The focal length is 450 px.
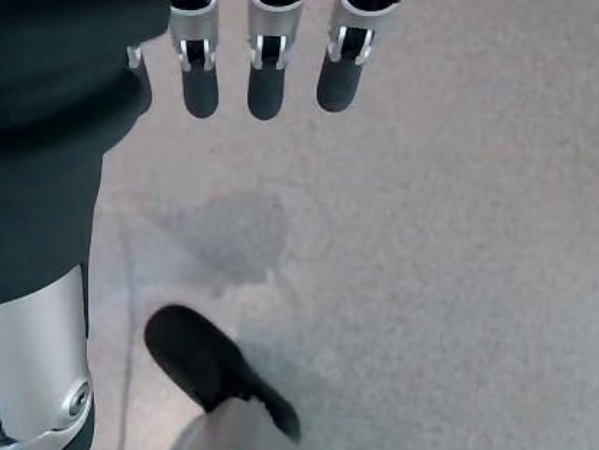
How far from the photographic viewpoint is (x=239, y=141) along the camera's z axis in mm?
494

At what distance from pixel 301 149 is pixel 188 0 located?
1.193 ft

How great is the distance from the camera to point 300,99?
0.506m

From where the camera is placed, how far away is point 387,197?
50.8 cm

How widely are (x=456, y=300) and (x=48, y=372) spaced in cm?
46.9

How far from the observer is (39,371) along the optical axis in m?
0.086

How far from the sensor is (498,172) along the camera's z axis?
0.525 meters

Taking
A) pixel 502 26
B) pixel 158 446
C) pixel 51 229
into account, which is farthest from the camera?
pixel 502 26

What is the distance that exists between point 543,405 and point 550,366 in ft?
0.126

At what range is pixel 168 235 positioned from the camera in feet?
1.568

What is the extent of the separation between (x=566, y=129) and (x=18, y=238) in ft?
1.904

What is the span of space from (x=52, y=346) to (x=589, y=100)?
60.0 centimetres

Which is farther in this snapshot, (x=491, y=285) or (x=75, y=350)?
(x=491, y=285)

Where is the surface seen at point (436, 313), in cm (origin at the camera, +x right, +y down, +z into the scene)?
(13.5, 8.9, 50.3)

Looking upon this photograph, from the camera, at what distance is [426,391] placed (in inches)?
19.43

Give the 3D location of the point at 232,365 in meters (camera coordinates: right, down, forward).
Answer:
(-0.067, 0.137, 0.449)

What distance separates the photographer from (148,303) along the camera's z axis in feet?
1.547

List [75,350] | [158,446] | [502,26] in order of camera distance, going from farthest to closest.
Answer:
1. [502,26]
2. [158,446]
3. [75,350]

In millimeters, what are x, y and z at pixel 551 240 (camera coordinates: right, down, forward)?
(253, 15, 524)

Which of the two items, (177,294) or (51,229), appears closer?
(51,229)

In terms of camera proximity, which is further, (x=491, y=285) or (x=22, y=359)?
(x=491, y=285)

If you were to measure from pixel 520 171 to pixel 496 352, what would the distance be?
0.617 feet

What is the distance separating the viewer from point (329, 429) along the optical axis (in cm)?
47.9
